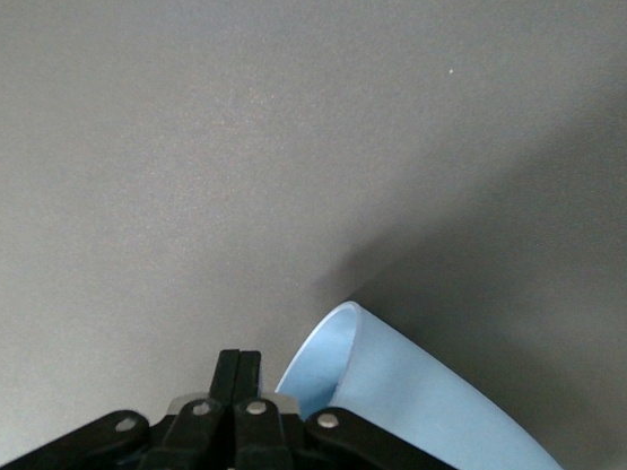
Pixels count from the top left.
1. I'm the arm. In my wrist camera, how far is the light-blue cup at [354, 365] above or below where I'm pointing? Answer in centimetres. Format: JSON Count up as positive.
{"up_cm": 2.1}
